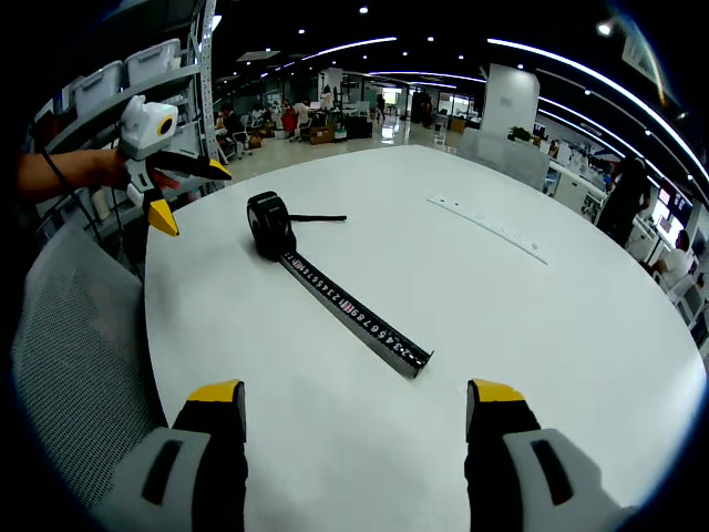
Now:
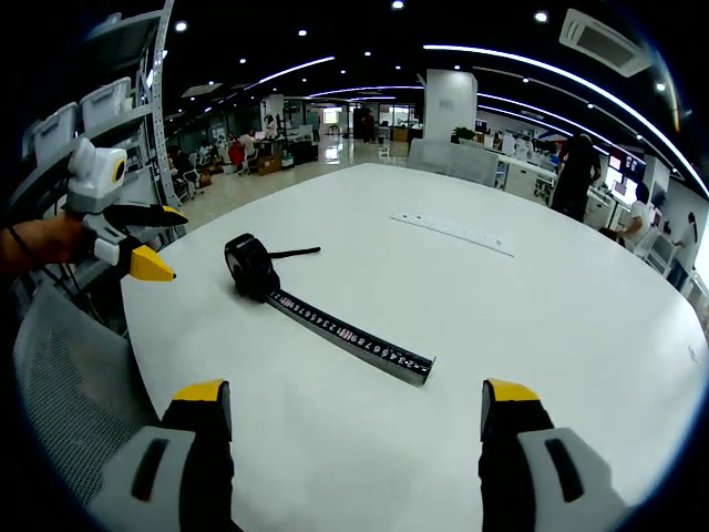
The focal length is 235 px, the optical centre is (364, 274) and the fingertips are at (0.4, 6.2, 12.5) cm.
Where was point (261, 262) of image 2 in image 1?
[280, 221]
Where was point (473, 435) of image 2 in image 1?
[459, 434]
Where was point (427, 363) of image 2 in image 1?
[423, 356]
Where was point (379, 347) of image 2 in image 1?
[377, 327]
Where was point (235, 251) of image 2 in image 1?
[255, 206]
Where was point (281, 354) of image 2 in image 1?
[281, 317]
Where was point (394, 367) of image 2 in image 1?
[388, 352]
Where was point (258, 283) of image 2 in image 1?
[274, 241]
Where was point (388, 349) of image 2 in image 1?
[386, 331]
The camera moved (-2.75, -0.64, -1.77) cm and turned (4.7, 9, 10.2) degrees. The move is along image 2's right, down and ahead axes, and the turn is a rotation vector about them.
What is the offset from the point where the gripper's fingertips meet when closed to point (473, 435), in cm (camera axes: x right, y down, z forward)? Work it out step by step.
Match in image 1: (459, 434)
Lens distortion: too large to triangulate
Estimated depth ≈ 17.0 cm
Right of the camera ≈ 10.6 cm
Down from the camera ≈ 15.6 cm
Offset = (right, down, depth) − fingertips = (10.6, 15.6, 17.0) − (0.4, 6.2, 12.5) = (10.2, 9.4, 4.5) cm
Between the fingers? no
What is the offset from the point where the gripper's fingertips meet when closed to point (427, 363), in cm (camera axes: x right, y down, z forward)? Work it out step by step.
Match in image 1: (423, 356)
Lens distortion: small
Without the rotation = (423, 356) rotated by (-4.7, -9, -10.2) degrees = (401, 367)
Shift in x = 401 − 427 = -26 px
Pixels from centre = 401 − 364 = 37 px
Depth = (focal length × move right − pixels from centre × move ahead) ÷ shift = (235 × (-2.75) − 37 × (-1.77)) ÷ (-26) = (-646.25 − (-65.49)) ÷ (-26) = -580.76 ÷ (-26) = 22.3 cm
Right of the camera ≈ 6.5 cm
Down from the camera ≈ 9.2 cm
Offset = (right, down, depth) − fingertips = (6.5, 9.2, 22.3) − (0.4, 6.2, 12.5) = (6.1, 3.0, 9.8) cm
Between the fingers? no
